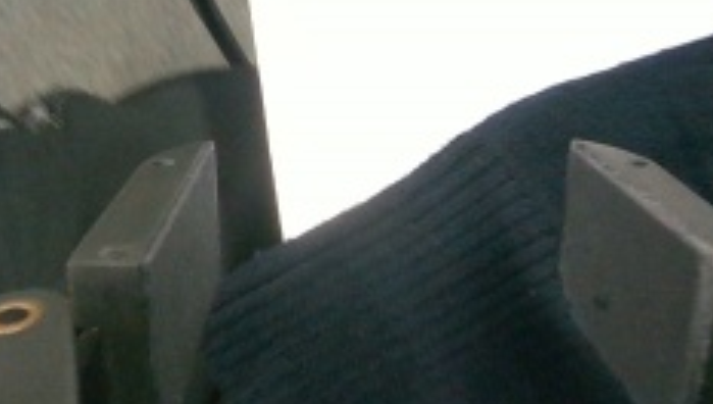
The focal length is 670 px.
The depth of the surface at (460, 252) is 136 mm.
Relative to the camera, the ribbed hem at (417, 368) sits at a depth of 129 mm.
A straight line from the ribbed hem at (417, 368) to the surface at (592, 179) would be 54 mm long.
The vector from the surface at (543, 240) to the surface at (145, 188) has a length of 70 mm.
